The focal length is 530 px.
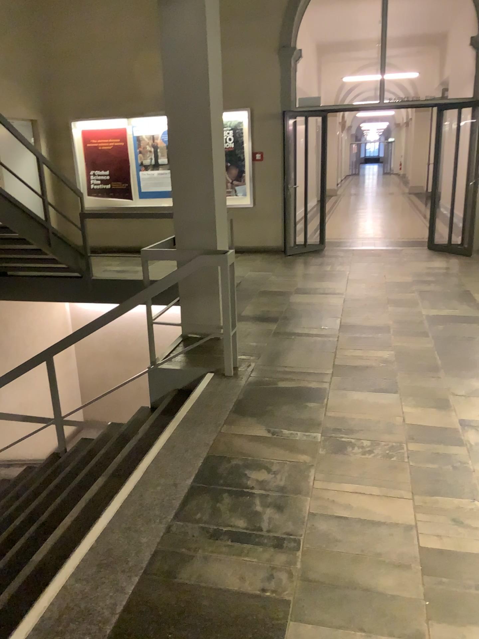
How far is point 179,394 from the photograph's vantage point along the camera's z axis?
3.97 m

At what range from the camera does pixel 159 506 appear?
7.94 ft

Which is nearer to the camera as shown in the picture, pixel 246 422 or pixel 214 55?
pixel 246 422

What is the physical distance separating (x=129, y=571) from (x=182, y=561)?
0.20m

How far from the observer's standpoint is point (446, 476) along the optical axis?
2.56 m

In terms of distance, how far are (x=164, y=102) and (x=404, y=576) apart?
146 inches

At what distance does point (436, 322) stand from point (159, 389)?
2556 millimetres

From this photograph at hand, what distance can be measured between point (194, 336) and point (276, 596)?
2650 millimetres

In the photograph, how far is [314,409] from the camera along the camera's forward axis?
3.31m

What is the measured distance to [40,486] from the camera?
3.57 meters

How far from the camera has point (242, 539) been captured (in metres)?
2.19

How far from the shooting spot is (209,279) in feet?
14.8

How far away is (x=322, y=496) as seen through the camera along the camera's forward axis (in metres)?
2.45

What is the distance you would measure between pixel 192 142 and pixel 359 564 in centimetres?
334

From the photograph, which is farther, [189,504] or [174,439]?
[174,439]

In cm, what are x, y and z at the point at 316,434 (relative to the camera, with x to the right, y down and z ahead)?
(45, 69, 301)

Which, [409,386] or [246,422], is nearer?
[246,422]

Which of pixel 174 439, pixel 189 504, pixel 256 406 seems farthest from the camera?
pixel 256 406

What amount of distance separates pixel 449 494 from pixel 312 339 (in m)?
2.21

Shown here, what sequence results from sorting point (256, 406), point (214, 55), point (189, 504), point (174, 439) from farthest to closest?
1. point (214, 55)
2. point (256, 406)
3. point (174, 439)
4. point (189, 504)

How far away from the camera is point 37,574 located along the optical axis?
2.27m

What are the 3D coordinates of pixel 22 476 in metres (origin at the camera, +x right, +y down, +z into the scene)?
(-1.70, 1.29, 4.18)

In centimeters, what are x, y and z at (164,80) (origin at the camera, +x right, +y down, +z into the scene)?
(-58, -183, 417)
